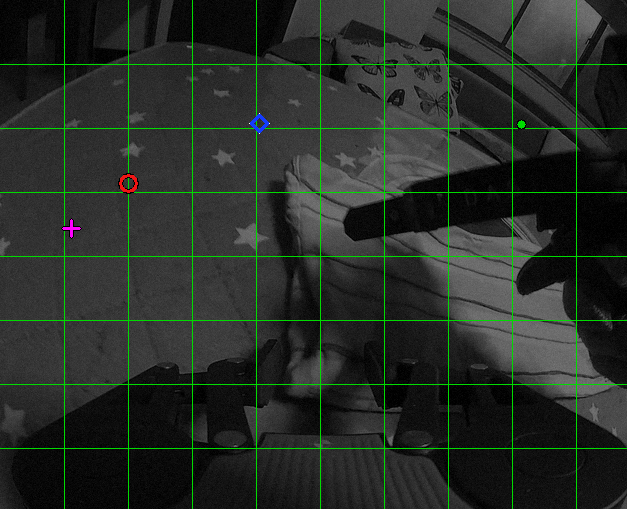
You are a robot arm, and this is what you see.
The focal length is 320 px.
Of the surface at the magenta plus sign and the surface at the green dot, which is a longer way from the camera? surface at the green dot
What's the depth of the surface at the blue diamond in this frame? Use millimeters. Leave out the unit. 340
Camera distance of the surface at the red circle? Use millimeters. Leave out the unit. 224
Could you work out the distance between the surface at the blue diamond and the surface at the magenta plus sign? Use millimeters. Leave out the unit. 233
